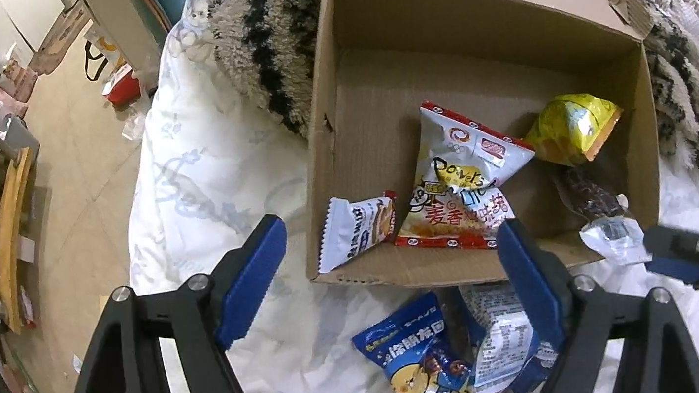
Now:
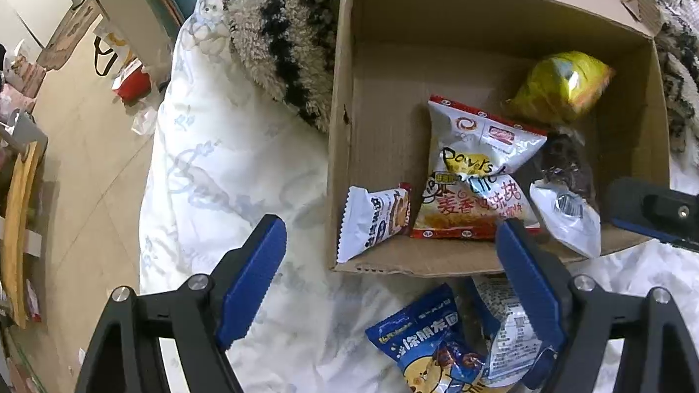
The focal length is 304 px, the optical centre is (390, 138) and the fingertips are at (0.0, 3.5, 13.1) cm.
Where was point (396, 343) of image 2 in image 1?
[382, 351]
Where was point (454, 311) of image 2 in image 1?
[440, 319]
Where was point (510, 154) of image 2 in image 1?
[500, 168]
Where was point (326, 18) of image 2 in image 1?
[309, 26]
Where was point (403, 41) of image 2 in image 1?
[388, 48]
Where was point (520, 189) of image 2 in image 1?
[507, 202]
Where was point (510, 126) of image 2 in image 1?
[501, 139]
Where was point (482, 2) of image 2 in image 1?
[467, 7]
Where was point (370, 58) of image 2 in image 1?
[354, 65]
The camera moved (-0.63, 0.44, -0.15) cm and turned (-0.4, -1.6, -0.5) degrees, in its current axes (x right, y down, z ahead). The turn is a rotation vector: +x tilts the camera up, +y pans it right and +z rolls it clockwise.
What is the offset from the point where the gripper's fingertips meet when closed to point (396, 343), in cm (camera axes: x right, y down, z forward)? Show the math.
In image 1: (382, 351)
Lens distortion: too large to triangulate
Estimated depth ≈ 18.7 cm
Right of the camera ≈ 0.5 cm
Down from the camera ≈ 15.1 cm
Offset = (right, down, depth) − fingertips = (0.5, 15.1, 18.7) − (0.0, 3.5, 13.1) = (0.5, 11.6, 5.6) cm
Between the fingers? no
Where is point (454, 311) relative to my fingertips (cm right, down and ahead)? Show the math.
In image 1: (440, 319)
Lens distortion: too large to triangulate
Estimated depth ≈ 19.9 cm
Right of the camera ≈ 4.9 cm
Down from the camera ≈ 13.0 cm
Offset = (right, down, depth) − fingertips = (4.9, 13.0, 19.9) − (0.0, 3.5, 13.1) = (4.9, 9.5, 6.8) cm
Between the fingers? no
